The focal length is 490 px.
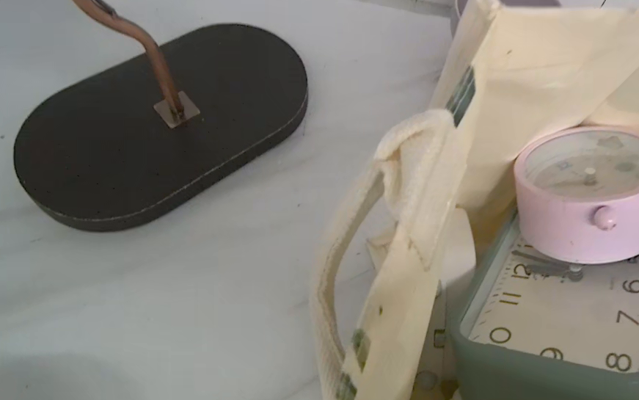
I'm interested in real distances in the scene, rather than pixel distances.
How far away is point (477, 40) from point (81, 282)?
1.027 ft

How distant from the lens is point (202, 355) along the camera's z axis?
35.4 cm

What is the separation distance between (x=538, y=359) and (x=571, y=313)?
0.027 metres

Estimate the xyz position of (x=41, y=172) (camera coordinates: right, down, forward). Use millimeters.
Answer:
(-182, -17, 391)

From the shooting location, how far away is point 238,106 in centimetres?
42.5

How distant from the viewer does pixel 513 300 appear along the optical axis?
0.222 metres

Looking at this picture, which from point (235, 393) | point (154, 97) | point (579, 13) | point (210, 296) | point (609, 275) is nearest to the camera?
point (579, 13)

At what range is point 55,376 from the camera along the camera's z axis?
0.349 meters

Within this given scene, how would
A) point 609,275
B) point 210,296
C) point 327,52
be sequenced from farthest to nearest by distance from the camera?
1. point 327,52
2. point 210,296
3. point 609,275

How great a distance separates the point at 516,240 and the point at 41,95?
0.380 m

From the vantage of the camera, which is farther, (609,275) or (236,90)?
(236,90)

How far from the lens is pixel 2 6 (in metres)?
0.481

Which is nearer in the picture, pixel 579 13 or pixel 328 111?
pixel 579 13

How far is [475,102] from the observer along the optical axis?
0.166 meters

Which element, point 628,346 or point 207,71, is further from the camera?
point 207,71

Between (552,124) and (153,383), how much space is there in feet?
0.945

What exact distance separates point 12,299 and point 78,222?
57 mm

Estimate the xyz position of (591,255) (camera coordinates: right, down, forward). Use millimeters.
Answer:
(132, 25, 217)

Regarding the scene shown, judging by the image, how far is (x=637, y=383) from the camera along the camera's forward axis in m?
0.176

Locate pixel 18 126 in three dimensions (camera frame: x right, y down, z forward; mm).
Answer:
(-214, -51, 428)

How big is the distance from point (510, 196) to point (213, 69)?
0.274 metres

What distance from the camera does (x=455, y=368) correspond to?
0.236 metres

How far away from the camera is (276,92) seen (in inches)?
17.03
